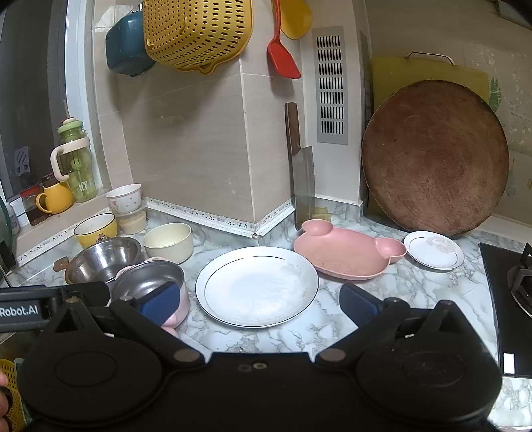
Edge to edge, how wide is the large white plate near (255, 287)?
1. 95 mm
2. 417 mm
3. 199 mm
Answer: 3
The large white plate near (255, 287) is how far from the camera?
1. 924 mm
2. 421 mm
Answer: 2
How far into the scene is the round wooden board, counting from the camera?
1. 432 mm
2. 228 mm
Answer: 1
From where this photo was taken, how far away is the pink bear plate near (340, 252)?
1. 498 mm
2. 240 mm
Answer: 1
